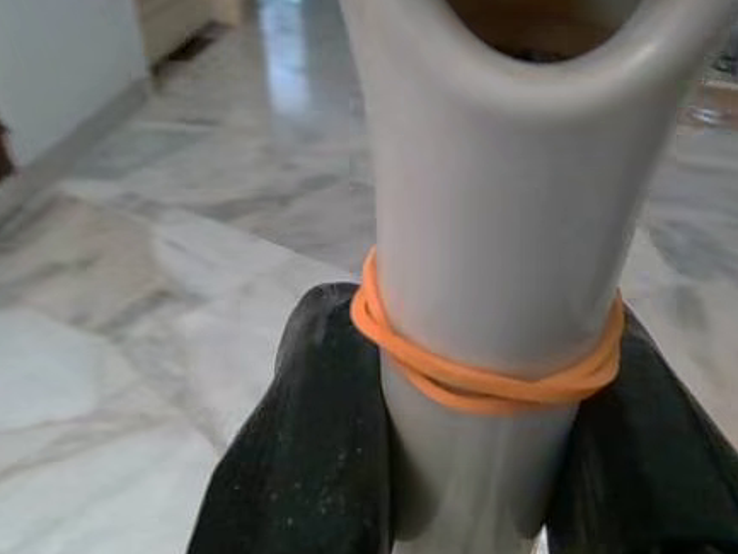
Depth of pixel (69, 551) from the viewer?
92.8 cm
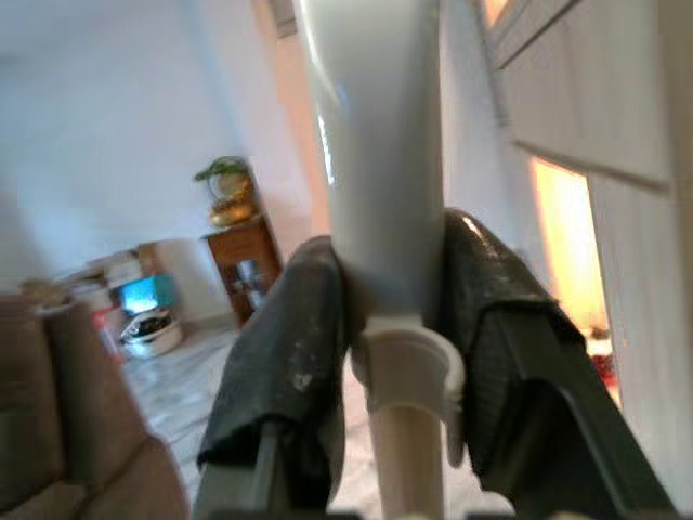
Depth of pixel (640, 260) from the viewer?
86.5 cm
